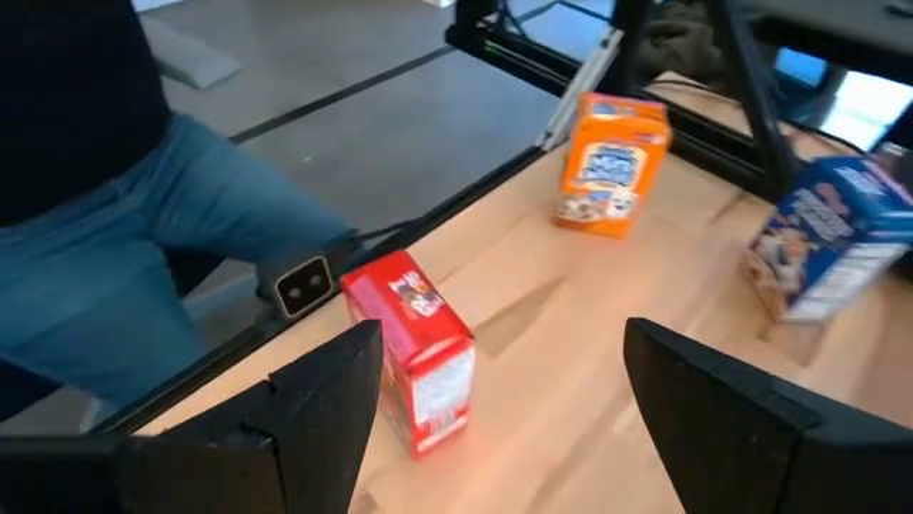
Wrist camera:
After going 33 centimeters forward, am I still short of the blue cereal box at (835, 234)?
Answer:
No
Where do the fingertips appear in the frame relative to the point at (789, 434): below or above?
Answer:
The fingertips appear above the point at (789, 434) in the frame.
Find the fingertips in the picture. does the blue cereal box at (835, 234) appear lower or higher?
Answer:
In the picture, the blue cereal box at (835, 234) appears higher than the fingertips.
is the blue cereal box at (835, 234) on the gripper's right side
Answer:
Yes
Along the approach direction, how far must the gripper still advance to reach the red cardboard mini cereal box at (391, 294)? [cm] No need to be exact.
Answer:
Approximately 12 centimeters.
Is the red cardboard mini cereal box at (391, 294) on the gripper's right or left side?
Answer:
The answer is left.
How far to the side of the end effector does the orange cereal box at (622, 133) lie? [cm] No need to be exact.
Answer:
Looks like 12 centimeters to the right.
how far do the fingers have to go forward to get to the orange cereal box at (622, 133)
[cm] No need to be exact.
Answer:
About 29 centimeters, forward only.
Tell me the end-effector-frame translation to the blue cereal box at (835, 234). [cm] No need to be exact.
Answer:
The hand-frame displacement from the fingertips to the blue cereal box at (835, 234) is 26 centimeters to the right, 5 centimeters down and 22 centimeters forward.
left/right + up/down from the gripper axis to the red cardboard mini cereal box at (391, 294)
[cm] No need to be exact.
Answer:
Shift 5 centimeters to the left and 5 centimeters down.
